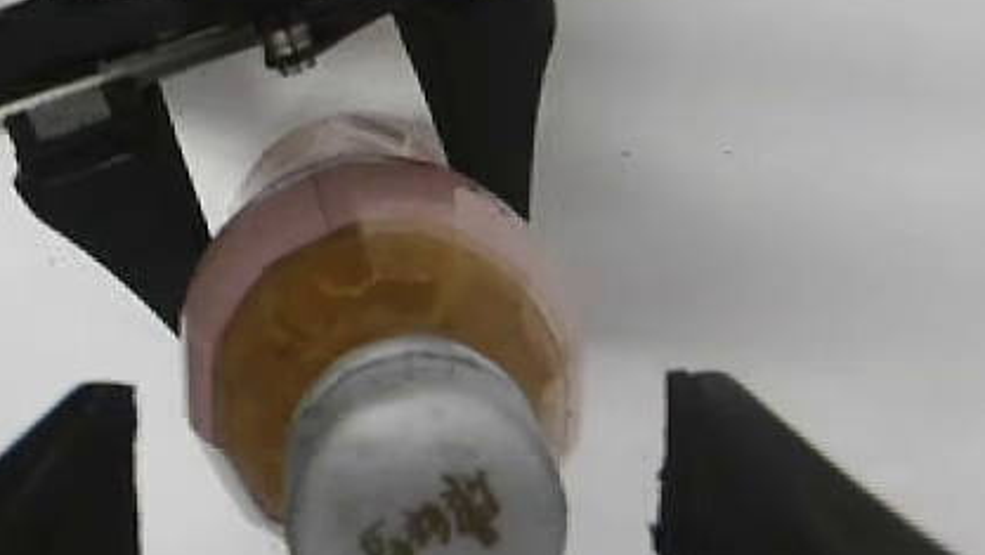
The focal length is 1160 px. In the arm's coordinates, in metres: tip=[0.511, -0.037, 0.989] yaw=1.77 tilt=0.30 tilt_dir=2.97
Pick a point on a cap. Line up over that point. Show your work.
Cap: pixel (426, 527)
Where the gripper would land: (408, 466)
Gap right in the image ≈ 0.001 m
Gap up in the image ≈ -0.004 m
Image right, in the arm's axes = (cos(yaw), sin(yaw)) = (cos(1.77), sin(1.77)) = (-0.198, 0.980)
Image up, in the arm's axes = (-sin(yaw), cos(yaw)) = (-0.980, -0.198)
Move = gap right × image right + gap up × image up = 0.001 × (-0.198, 0.980) + (-0.004) × (-0.980, -0.198) = (0.004, 0.002) m
New position = tip + move = (0.511, -0.037) + (0.004, 0.002) = (0.515, -0.035) m
Distance to move = √(0.004² + 0.002²) = 0.004 m
Already lined up (within 0.02 m)? 0.004 < 0.02, so yes
